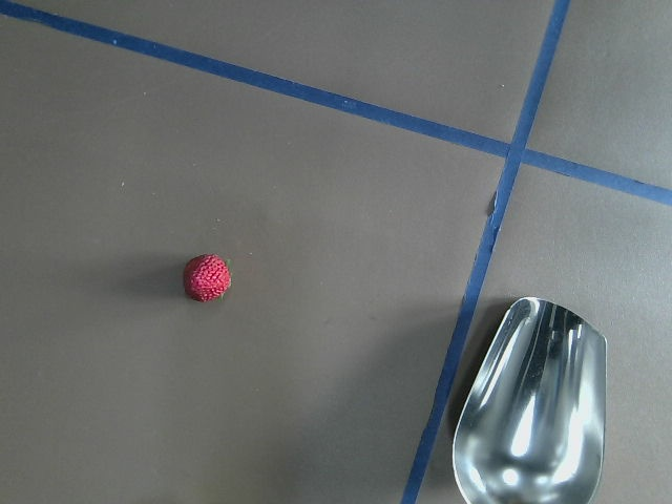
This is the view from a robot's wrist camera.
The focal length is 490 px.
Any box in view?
nope

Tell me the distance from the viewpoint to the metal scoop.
325mm

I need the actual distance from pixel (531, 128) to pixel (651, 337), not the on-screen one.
169mm

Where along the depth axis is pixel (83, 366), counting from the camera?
342mm

